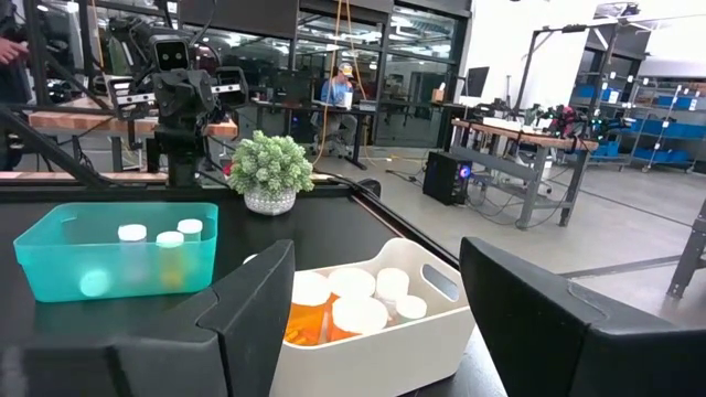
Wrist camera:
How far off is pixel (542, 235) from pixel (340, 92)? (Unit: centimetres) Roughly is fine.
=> around 298 cm
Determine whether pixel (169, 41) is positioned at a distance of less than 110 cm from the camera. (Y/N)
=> Y
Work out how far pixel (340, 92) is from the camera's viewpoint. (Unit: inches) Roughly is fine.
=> around 187 in
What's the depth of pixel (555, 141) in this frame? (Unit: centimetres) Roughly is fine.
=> around 314 cm
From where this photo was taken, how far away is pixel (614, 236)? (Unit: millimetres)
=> around 3382 mm
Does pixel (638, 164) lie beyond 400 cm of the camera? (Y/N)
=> Y
